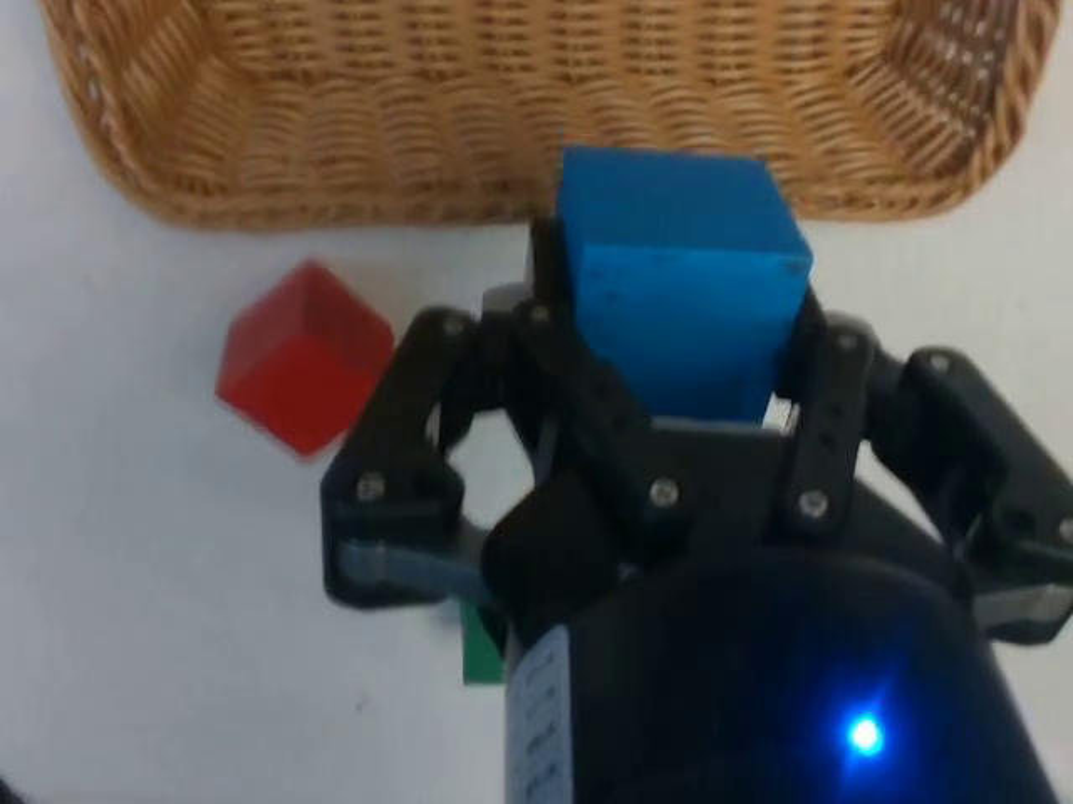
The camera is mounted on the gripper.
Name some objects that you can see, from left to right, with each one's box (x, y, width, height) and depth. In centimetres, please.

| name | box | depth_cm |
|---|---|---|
| wicker basket | [40, 0, 1020, 229] | 34.7 |
| red cube | [216, 261, 178, 196] | 38.7 |

